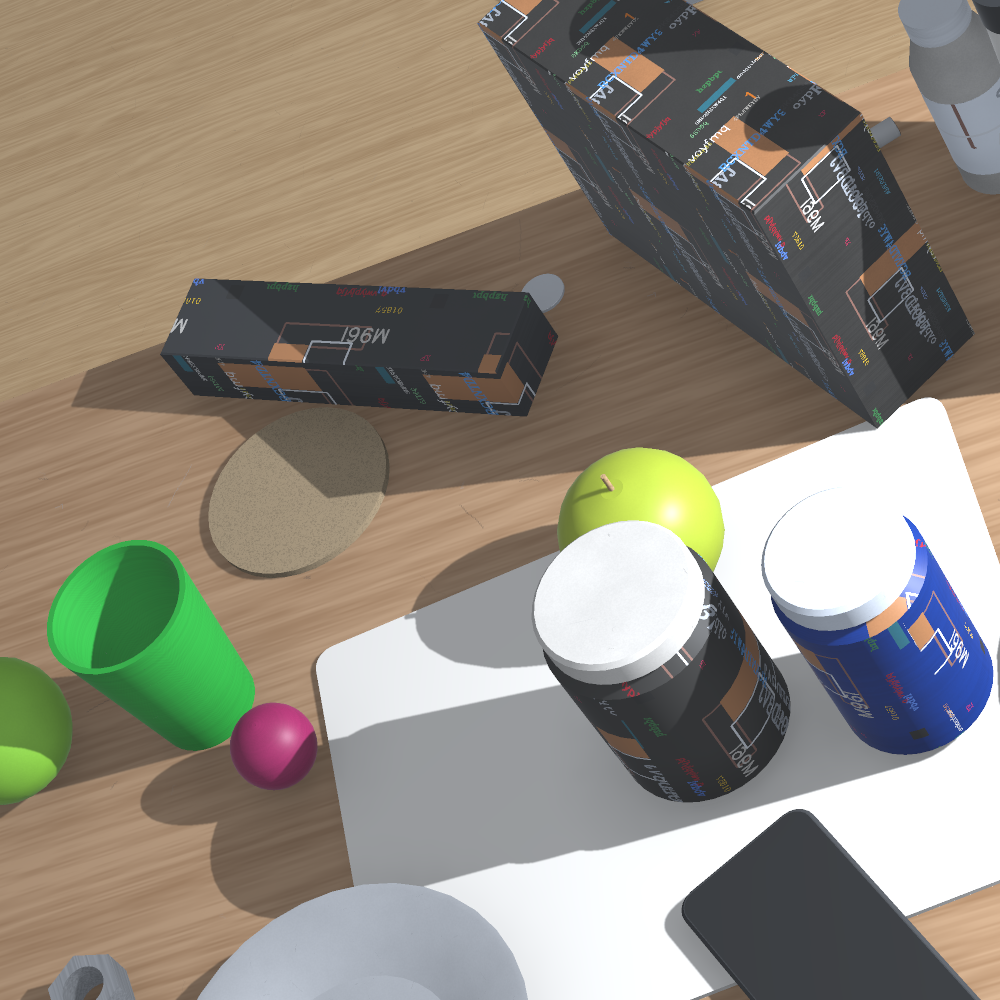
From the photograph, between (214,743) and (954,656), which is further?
(214,743)

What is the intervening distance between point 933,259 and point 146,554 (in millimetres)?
381

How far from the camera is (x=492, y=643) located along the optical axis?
154.5 cm

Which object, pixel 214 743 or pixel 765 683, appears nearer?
pixel 765 683

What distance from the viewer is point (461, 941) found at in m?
1.444

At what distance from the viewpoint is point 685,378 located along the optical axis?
1.589 meters

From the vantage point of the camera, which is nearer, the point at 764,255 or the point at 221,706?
the point at 764,255

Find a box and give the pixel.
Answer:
[739,187]

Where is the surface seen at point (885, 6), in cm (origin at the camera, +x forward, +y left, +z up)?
(265.6, -30.2, 38.7)

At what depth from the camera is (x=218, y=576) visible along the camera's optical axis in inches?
64.61

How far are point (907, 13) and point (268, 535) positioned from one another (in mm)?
397

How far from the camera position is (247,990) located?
58.14 inches

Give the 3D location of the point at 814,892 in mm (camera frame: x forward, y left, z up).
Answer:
(1392, -129, -161)

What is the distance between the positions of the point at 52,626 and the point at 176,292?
1289 mm

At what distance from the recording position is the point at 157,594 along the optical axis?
61.97 inches

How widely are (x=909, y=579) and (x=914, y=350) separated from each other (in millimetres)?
193

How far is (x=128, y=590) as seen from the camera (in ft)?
5.153

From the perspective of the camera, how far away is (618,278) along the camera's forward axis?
164.1 centimetres
